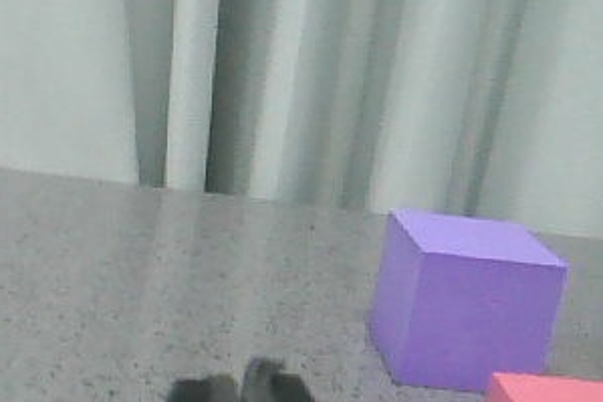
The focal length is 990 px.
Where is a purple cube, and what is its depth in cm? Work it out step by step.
Pixel: (468, 287)
Opposite edges: (375, 292), (555, 315)
Size in the image = sqrt((555 - 375)^2 + (315 - 292)^2) = 181 px
Real size: about 8.0 cm
Depth = focal length * real size / size in the image = 990 * 8.0 / 181 = 43.8 cm
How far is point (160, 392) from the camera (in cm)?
37.7
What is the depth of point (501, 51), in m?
0.691
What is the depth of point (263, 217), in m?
0.628
